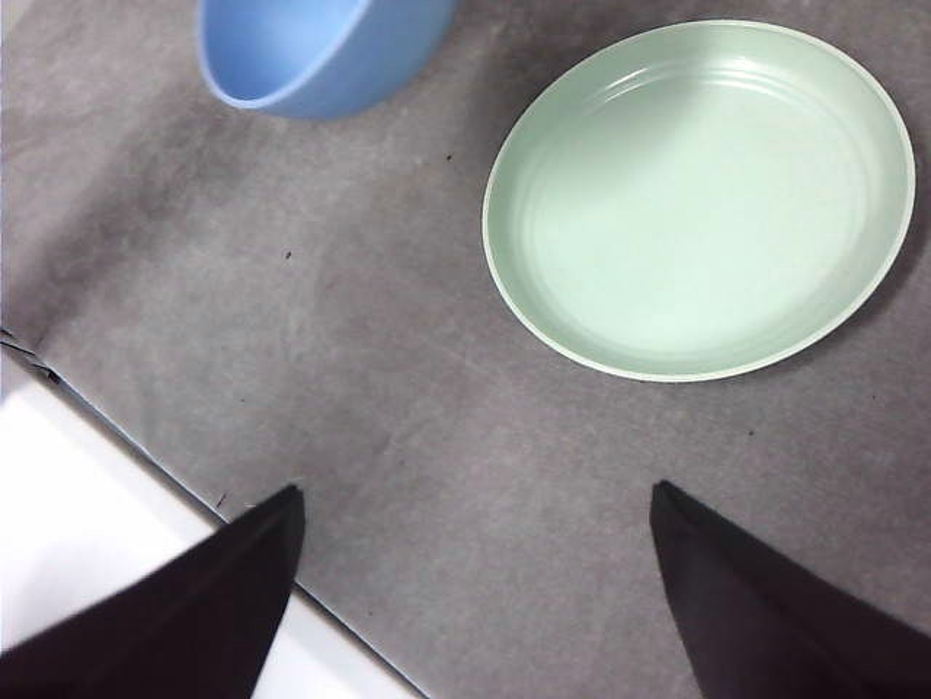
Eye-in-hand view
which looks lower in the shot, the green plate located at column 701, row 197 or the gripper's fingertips The gripper's fingertips
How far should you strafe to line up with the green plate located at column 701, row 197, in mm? 117mm right
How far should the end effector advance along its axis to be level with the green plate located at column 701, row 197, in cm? Approximately 24.4cm
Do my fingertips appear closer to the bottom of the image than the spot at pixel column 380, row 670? No
